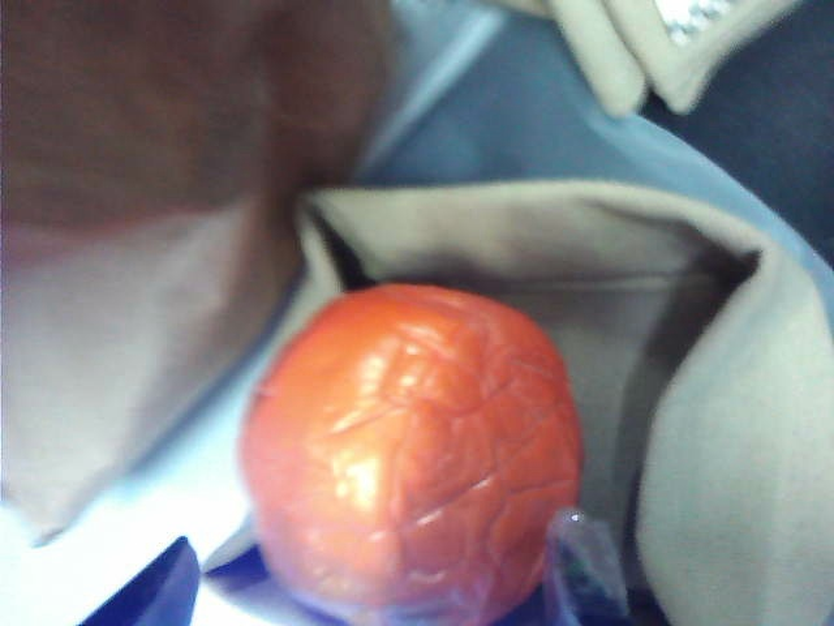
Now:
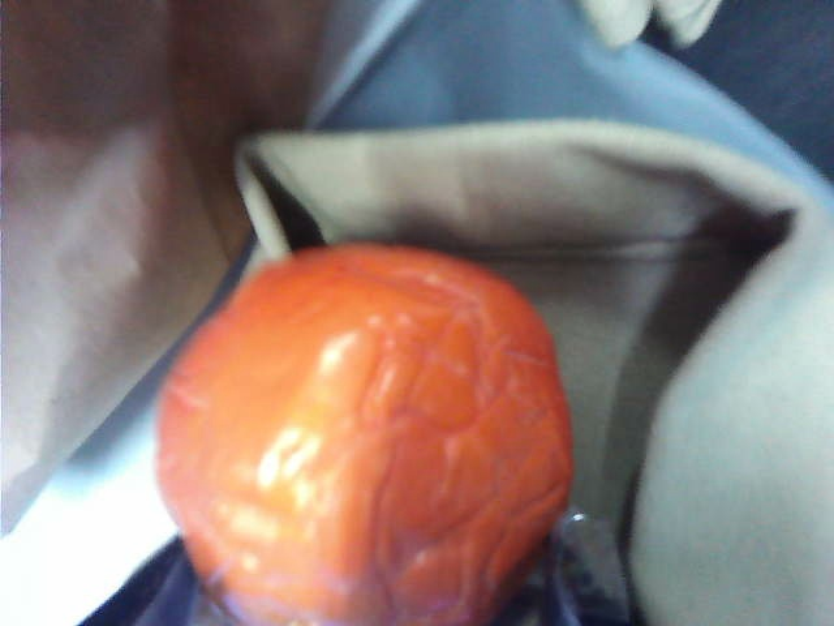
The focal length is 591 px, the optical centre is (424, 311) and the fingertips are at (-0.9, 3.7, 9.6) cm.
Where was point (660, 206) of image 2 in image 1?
[656, 248]
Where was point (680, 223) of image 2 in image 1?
[674, 261]
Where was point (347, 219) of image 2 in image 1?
[390, 258]
